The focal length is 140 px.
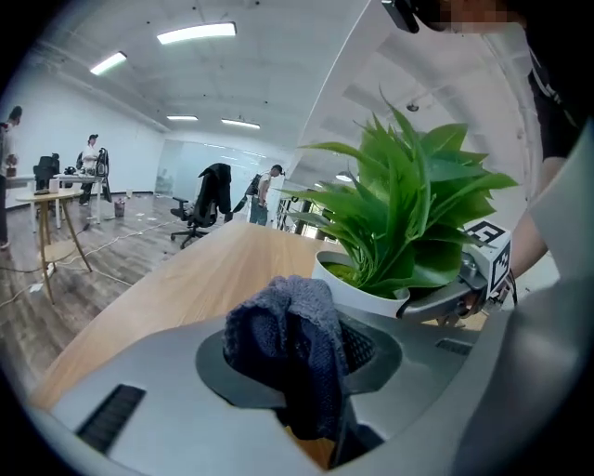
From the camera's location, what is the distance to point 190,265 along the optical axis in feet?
0.76

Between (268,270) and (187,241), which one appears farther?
(187,241)

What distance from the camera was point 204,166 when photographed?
423.8cm

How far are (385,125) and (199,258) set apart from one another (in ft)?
14.62

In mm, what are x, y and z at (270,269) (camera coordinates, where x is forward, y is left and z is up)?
(329, 64, -75)

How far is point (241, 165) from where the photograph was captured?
458.0 cm

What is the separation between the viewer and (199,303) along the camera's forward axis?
164 millimetres

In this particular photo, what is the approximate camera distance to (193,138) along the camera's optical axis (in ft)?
12.44

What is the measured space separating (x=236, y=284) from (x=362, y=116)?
177.09 inches

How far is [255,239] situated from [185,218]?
5.428 feet

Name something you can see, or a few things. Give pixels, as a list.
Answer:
- dark cloth [278, 324]

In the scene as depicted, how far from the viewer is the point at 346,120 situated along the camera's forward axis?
3.15 meters

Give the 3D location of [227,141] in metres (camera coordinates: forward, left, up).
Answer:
(4.117, 2.461, 3.407)

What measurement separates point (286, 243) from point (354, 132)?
4820mm

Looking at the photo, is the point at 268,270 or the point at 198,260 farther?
the point at 268,270

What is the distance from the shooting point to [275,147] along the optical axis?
14.732 ft

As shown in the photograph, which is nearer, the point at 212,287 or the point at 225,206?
the point at 212,287

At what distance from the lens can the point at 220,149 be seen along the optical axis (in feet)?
13.73
